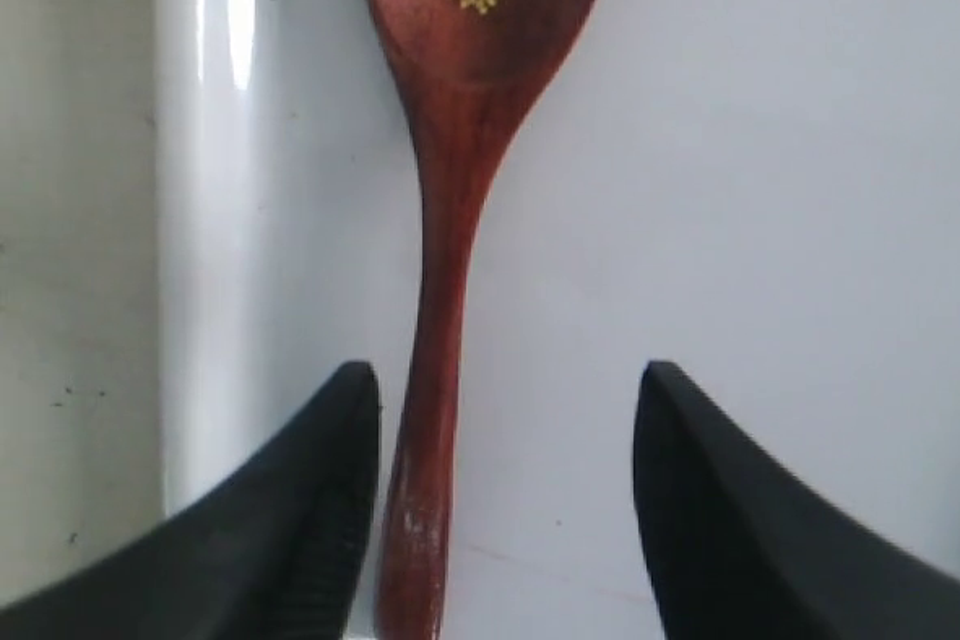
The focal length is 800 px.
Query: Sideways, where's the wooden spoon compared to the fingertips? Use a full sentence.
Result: To line the gripper up with the wooden spoon, it needs to move 0.3 in to the left.
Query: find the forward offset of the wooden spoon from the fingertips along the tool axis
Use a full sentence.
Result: In the gripper's forward direction, the gap from the tips to the wooden spoon measures 1.4 in.
